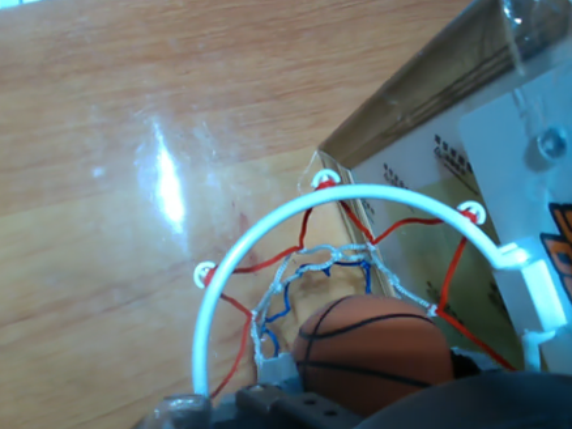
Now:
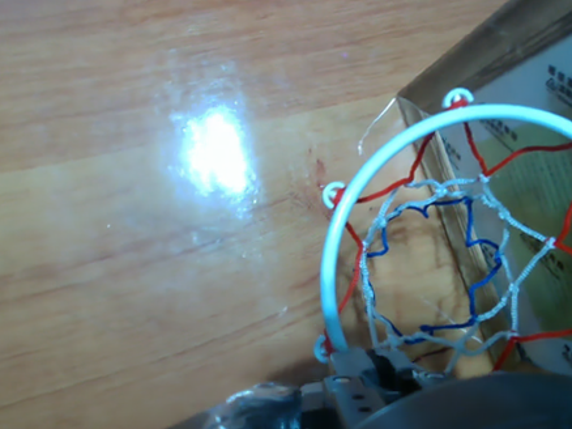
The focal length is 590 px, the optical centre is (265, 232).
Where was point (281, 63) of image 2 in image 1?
[203, 118]
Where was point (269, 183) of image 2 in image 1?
[193, 238]
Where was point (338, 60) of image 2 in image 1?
[260, 115]
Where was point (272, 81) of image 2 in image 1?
[194, 137]
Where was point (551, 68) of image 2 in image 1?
[437, 137]
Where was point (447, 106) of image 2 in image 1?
[315, 186]
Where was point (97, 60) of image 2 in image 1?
[16, 118]
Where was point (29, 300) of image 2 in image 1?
out of view
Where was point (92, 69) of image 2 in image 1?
[11, 127]
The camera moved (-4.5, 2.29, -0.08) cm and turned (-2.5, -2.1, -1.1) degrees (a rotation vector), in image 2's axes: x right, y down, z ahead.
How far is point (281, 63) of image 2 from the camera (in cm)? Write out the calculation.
Match in image 1: (203, 118)
Lens distortion: small
Without the rotation = (203, 118) rotated by (2.5, 2.1, 1.1) degrees = (227, 90)
Shift in x = 227 − 281 = -54 px
Pixels from centre = 227 − 265 = -38 px
Depth = (focal length × move right − pixels from centre × move ahead) ÷ shift = (590 × (-4.5) − (-38) × (-0.08)) ÷ (-54) = (-2655 − 3.04) ÷ (-54) = -2658.04 ÷ (-54) = 49.2 cm
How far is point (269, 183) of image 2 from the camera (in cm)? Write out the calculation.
Match in image 1: (193, 238)
Lens distortion: small
Without the rotation = (193, 238) rotated by (2.5, 2.1, 1.1) degrees = (215, 211)
Shift in x = 215 − 269 = -54 px
Pixels from centre = 215 − 265 = -50 px
Depth = (focal length × move right − pixels from centre × move ahead) ÷ shift = (590 × (-4.5) − (-50) × (-0.08)) ÷ (-54) = (-2655 − 4) ÷ (-54) = -2659 ÷ (-54) = 49.2 cm
